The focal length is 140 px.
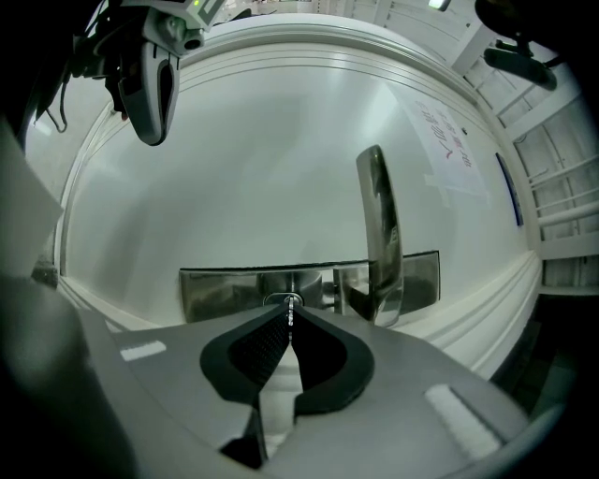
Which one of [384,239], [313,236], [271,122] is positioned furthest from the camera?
[271,122]

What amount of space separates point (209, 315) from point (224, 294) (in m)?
0.036

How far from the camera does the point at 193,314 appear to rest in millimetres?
134

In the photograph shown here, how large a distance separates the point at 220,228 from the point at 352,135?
22.1cm

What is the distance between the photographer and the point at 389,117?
0.596 feet

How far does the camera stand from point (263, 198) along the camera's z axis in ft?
0.524

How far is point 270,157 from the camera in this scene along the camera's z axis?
167 mm

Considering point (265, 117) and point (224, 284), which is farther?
point (265, 117)

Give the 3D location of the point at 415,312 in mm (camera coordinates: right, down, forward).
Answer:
(146, 96, 136)

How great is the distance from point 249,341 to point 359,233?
5.77 inches

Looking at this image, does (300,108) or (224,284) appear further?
(300,108)

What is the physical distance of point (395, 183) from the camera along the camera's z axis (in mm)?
165

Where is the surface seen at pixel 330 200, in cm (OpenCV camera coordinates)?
(3.7, -4.1, 16.0)

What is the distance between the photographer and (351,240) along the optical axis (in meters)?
0.155

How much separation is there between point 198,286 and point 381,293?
176 mm

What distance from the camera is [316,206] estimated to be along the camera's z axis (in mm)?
159

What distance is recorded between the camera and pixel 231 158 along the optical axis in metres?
0.167

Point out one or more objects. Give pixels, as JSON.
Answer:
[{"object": "round keyhole ring", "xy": [284, 300]}]
